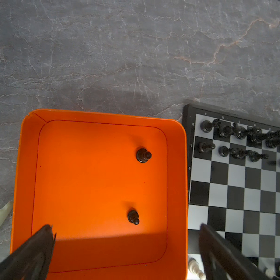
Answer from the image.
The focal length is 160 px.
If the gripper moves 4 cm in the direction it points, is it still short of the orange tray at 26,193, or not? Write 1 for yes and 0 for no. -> 1
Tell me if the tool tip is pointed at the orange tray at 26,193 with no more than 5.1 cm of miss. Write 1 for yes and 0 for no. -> 0
